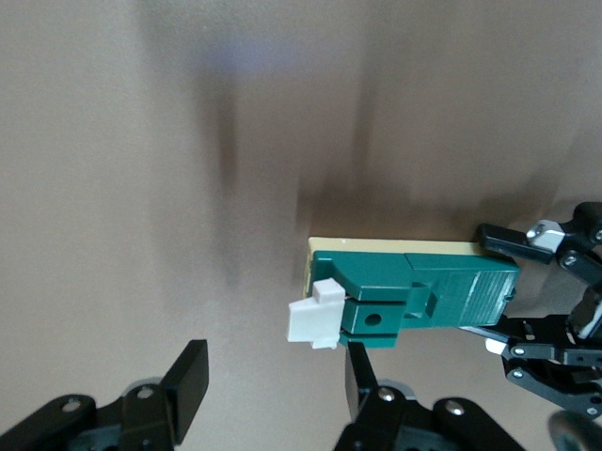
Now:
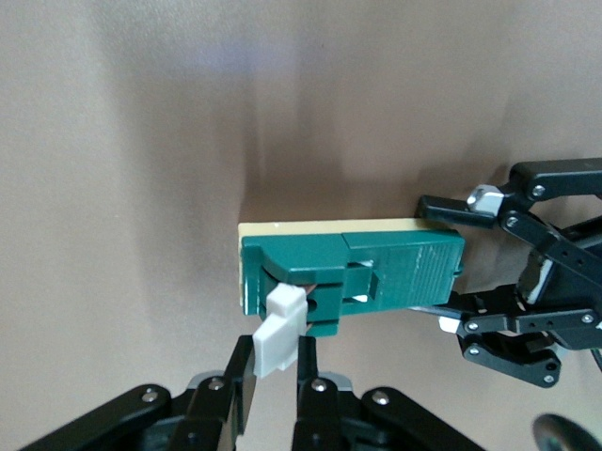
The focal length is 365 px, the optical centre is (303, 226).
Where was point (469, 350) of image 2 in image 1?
[513, 373]
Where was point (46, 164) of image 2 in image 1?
[149, 174]
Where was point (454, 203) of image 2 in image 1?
[513, 234]
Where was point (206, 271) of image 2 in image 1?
[273, 276]
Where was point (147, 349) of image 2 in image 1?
[211, 341]
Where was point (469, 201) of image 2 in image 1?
[529, 235]
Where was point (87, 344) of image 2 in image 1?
[161, 332]
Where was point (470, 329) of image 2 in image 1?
[516, 353]
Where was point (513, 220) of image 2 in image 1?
[571, 259]
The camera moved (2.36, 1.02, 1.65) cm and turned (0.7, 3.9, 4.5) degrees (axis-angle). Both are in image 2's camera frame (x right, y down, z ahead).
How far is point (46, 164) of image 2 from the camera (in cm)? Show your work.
In image 1: (149, 174)
Lens distortion: small
With the camera's turn undone = (149, 174) rotated by (-0.7, -3.9, -4.5) degrees = (116, 191)
Parallax in x = 116 - 46 = 70 px
Pixels from centre = 116 - 303 = -187 px
Depth = (focal length · move right - pixels from centre · move ahead) / parallax = (365 · 2.36 - (-187) · 1.65) / 70 = (861.4 - (-308.55)) / 70 = 1169.95 / 70 = 16.7 cm
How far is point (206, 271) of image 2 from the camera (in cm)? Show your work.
In image 1: (273, 276)
Lens distortion: small
With the camera's turn undone = (273, 276) rotated by (-0.7, -3.9, -4.5) degrees = (252, 284)
Parallax in x = 252 - 206 = 46 px
Pixels from centre = 252 - 303 = -51 px
Depth = (focal length · move right - pixels from centre · move ahead) / parallax = (365 · 2.36 - (-51) · 1.65) / 46 = (861.4 - (-84.15)) / 46 = 945.55 / 46 = 20.6 cm
